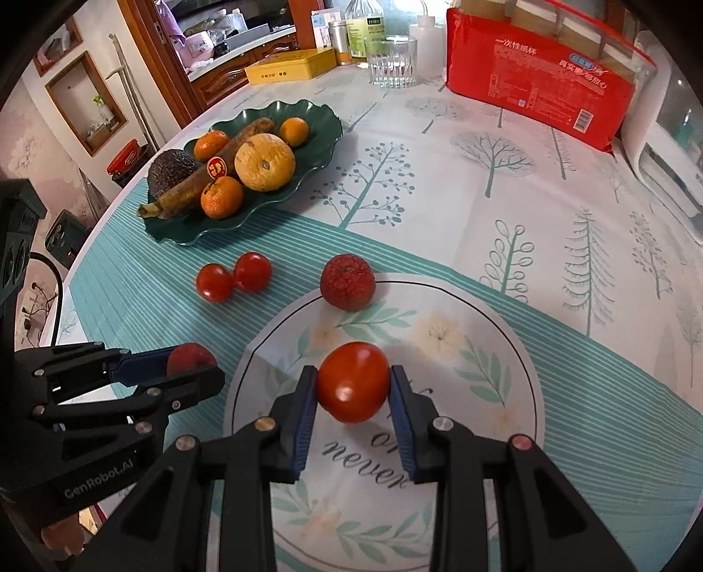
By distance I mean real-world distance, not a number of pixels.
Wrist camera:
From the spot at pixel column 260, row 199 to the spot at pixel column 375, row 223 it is 0.11 m.
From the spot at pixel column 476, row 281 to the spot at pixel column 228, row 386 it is 0.18 m.
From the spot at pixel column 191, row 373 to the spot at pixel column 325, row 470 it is 0.09 m.
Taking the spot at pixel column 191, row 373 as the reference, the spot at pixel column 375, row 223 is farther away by 0.08 m.
